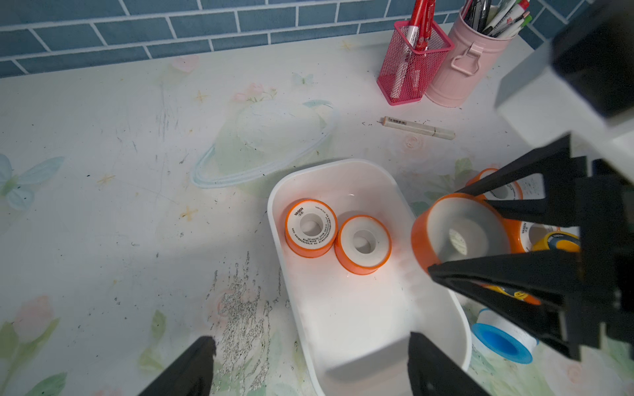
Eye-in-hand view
[INFO] gripper tip distance to the orange tape roll near column 364, row 242: 220 mm
